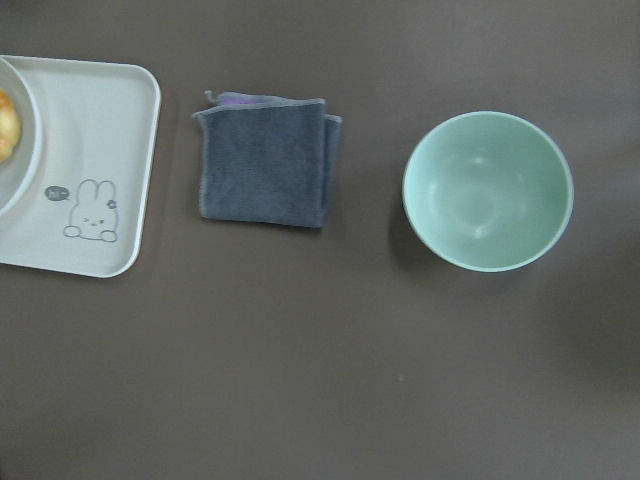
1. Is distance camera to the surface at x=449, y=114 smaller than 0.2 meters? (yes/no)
no
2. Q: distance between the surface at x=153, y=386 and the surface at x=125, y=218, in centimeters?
approx. 17.2 centimeters
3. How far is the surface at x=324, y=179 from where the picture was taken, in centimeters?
approx. 45.2 centimeters
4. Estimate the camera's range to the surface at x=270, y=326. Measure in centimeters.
approx. 45.0 centimeters
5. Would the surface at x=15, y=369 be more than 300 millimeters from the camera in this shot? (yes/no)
yes
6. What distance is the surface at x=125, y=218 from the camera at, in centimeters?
approx. 47.6 centimeters
